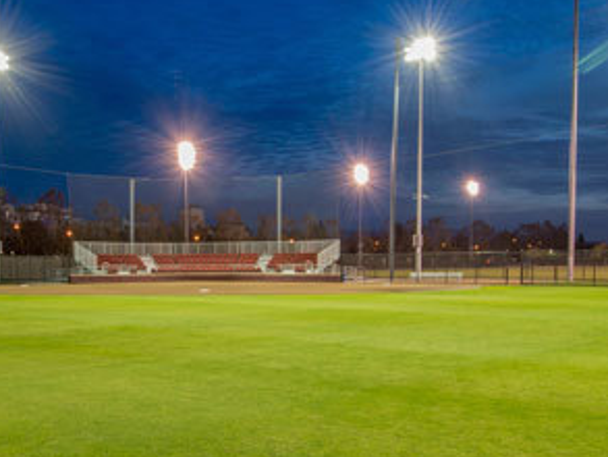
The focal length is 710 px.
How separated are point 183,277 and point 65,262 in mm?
11493

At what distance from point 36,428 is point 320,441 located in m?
2.41

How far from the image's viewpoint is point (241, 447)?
17.6ft

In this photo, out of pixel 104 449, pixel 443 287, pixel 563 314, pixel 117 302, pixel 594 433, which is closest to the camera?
pixel 104 449

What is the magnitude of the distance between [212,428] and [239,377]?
8.75 feet

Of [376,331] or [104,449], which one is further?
[376,331]

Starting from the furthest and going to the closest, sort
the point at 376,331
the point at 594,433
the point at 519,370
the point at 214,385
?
the point at 376,331, the point at 519,370, the point at 214,385, the point at 594,433

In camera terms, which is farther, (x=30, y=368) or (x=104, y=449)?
(x=30, y=368)

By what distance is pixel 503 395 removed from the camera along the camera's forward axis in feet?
25.5

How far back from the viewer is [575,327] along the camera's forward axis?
15399mm

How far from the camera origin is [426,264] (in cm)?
6140

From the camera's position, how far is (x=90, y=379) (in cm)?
828

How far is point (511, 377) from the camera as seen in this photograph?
9.00 metres

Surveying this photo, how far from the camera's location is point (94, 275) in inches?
1911

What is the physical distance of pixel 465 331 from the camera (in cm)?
1434

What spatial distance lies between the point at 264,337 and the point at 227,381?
15.1 ft

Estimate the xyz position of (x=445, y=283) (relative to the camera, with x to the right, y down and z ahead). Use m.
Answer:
(7.95, 3.29, 42.77)

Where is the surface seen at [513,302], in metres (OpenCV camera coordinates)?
(6.59, 2.43, 23.94)

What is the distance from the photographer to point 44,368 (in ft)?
29.5

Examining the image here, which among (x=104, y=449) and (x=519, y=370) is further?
(x=519, y=370)

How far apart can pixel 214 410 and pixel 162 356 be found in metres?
3.82

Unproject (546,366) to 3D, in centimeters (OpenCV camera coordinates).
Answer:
(316, 186, 989)

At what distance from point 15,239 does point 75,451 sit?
247 ft
